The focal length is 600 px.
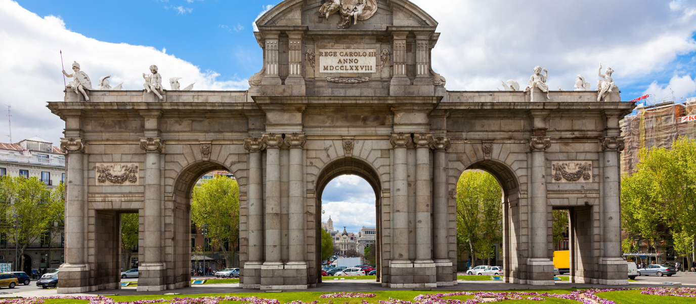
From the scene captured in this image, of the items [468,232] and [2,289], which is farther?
[468,232]

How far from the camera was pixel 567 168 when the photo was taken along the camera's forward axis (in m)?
35.5

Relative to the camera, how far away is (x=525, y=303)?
25984 mm

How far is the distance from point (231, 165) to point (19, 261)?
5221 cm

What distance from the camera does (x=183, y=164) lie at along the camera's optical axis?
1364 inches

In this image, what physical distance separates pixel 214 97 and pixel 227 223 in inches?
1455

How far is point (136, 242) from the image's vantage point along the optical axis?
72.2m

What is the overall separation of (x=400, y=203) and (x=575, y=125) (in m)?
11.6

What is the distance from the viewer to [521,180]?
35.2 metres

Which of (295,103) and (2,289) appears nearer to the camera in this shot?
(295,103)

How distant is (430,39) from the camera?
3494 cm

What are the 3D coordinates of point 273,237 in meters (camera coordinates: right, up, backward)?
(-4.05, -4.68, -32.84)

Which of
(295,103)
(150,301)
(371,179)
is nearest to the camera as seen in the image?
(150,301)

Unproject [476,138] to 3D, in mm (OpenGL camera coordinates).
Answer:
(7529, 814, -35188)

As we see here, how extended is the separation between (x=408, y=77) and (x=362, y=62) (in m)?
2.82

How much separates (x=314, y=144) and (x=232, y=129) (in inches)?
194

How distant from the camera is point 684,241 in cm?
5722

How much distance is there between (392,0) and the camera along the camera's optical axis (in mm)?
34438

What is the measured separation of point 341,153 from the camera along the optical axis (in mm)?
33875

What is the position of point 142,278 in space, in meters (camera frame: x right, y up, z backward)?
(-11.35, -6.97, -33.22)

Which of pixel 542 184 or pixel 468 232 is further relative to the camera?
pixel 468 232

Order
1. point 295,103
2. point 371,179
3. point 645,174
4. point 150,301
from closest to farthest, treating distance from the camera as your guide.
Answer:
1. point 150,301
2. point 295,103
3. point 371,179
4. point 645,174

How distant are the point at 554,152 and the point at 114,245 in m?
27.2
